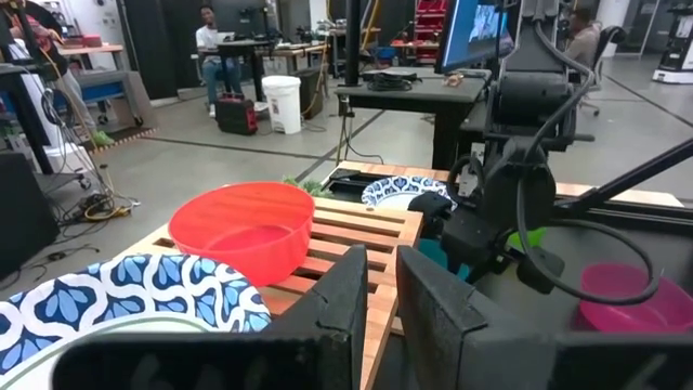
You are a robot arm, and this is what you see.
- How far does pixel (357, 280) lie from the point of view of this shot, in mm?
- 79 mm
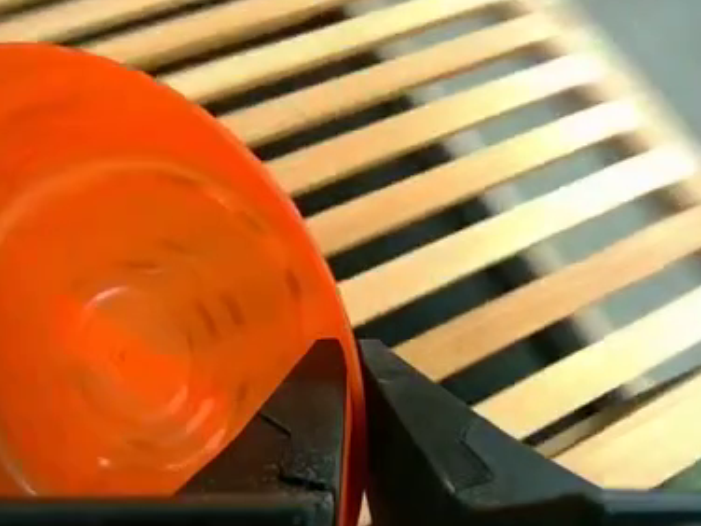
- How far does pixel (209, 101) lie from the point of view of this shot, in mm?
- 226 mm
